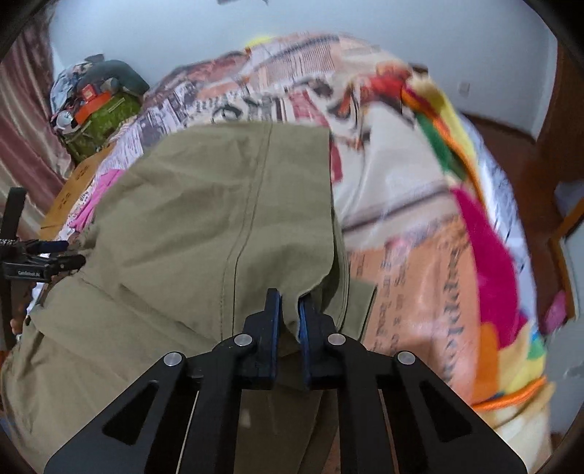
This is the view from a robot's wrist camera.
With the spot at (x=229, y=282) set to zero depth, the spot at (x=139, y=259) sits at 25 millimetres.
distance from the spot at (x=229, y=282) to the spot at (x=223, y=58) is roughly 725 millimetres
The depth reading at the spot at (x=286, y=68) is 384 millimetres.
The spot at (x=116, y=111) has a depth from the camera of 1016 millimetres.
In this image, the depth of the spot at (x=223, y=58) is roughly 512 millimetres.
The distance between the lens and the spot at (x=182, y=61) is 1009 millimetres.
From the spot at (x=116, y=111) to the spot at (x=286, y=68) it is 1414 millimetres.
